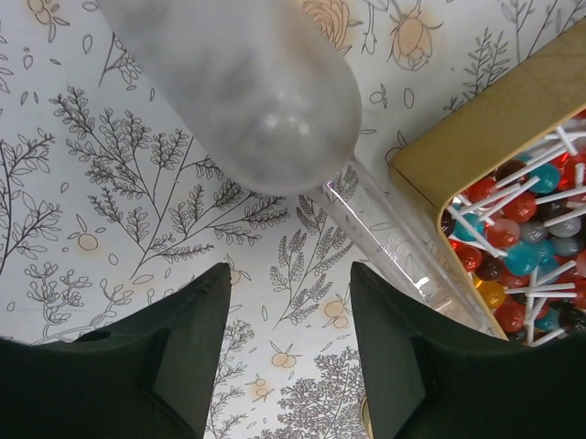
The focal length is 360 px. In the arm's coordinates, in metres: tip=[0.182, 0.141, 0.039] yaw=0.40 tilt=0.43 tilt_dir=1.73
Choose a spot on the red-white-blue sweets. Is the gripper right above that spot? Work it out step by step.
Red-white-blue sweets: pixel (522, 220)
Spot straight below the gripper: (284, 236)
Error right in the image: about 0.109 m
Error up in the image: about 0.011 m
Image right, in the arm's axes = (cos(yaw), sin(yaw)) = (cos(0.40), sin(0.40)) = (0.921, 0.389)
Image up, in the arm's axes = (-sin(yaw), cos(yaw)) = (-0.389, 0.921)
Move = error right * image right + error up * image up = 0.109 * (0.921, 0.389) + 0.011 * (-0.389, 0.921) = (0.096, 0.053) m
Goal = tip + move = (0.182, 0.141) + (0.096, 0.053) = (0.278, 0.194) m
Length of the move = sqrt(0.096^2 + 0.053^2) = 0.110 m
Lined up (within 0.02 m)? 0.110 >= 0.02, so no
